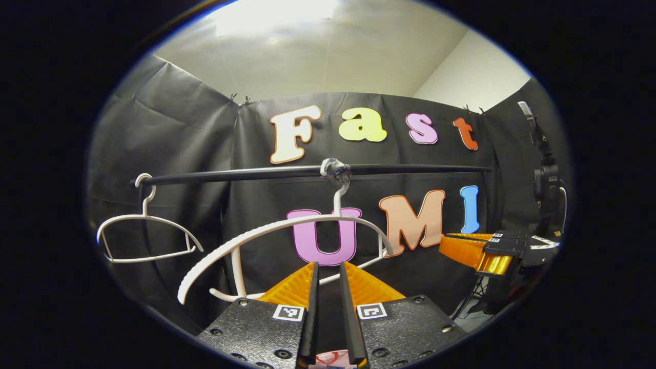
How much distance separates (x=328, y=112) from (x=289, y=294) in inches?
30.53

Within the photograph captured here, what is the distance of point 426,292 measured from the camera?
1.545 ft

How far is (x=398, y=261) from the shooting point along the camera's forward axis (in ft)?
1.741

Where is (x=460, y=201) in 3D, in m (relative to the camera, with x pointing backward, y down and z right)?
(-0.550, 0.069, 0.589)

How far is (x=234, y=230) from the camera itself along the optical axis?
0.568 metres

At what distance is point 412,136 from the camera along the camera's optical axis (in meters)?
0.647

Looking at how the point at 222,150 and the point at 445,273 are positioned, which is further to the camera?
the point at 222,150

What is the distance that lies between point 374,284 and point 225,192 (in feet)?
2.275

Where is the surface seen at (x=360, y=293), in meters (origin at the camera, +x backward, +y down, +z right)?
(-0.087, 0.081, 0.022)

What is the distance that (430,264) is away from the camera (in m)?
0.519

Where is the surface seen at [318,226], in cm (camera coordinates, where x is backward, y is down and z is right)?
(-56.2, 15.8, -3.3)

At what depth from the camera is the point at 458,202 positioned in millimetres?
551

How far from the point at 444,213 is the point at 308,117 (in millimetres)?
775

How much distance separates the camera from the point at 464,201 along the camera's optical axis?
0.540 m

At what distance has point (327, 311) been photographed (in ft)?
1.447

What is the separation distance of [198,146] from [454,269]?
124.2 centimetres

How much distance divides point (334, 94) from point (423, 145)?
1.761ft

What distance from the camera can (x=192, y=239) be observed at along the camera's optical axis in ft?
1.404

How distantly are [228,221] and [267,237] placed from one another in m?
0.192

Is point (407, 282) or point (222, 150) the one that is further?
point (222, 150)
